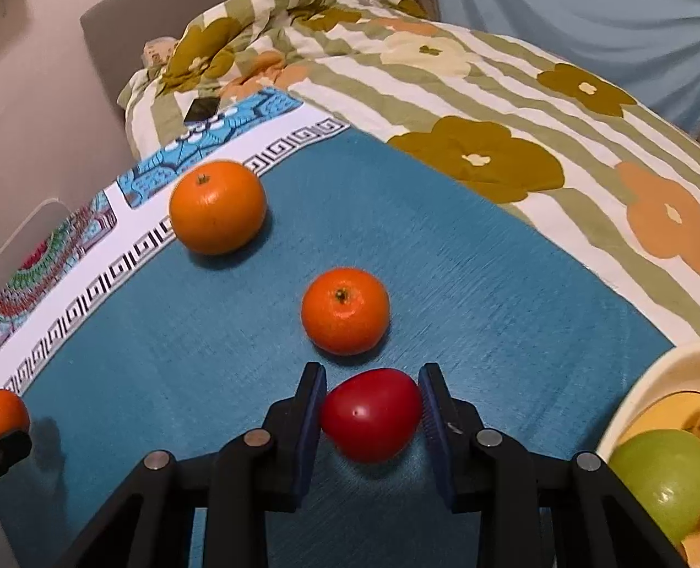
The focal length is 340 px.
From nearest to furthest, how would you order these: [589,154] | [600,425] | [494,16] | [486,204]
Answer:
[600,425] → [486,204] → [589,154] → [494,16]

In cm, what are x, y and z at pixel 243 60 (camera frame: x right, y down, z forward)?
(-29.5, -59.6, 72.8)

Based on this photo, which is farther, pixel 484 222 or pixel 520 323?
pixel 484 222

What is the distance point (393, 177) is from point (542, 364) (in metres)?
0.149

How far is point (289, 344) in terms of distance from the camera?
0.518 ft

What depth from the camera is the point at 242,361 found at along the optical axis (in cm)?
15.5

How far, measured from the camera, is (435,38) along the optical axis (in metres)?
0.775

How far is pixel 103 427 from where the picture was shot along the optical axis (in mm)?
138

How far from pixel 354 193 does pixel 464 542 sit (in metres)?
0.200

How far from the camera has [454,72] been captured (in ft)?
2.235

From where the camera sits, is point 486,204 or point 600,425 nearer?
point 600,425

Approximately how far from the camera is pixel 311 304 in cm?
14.0

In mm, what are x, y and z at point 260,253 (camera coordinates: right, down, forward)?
(-51, -18, 190)

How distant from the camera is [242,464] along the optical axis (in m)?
0.064

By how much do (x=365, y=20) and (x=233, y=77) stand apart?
491 mm

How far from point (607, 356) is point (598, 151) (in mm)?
584

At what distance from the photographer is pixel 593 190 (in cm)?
44.0

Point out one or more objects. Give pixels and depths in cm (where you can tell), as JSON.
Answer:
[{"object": "floral striped blanket", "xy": [479, 94], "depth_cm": 63.1}, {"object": "green apple", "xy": [664, 483]}, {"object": "red tomato", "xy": [372, 413], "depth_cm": 10.2}, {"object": "smaller mandarin", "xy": [345, 310], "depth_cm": 13.4}, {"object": "pale bowl", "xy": [661, 381]}]
